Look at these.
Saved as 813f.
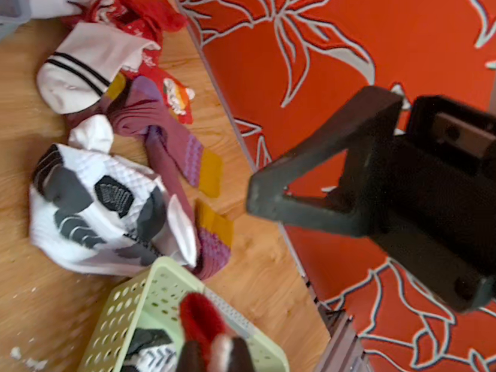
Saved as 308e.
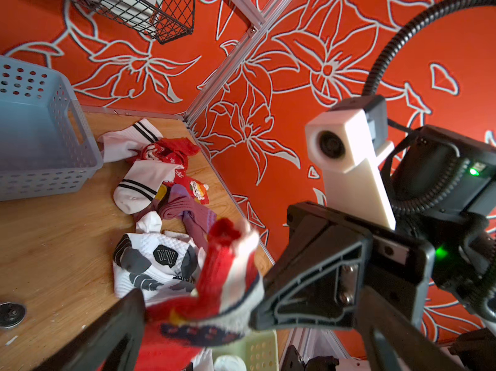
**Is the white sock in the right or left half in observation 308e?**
Left.

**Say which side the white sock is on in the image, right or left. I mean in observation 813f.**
Left.

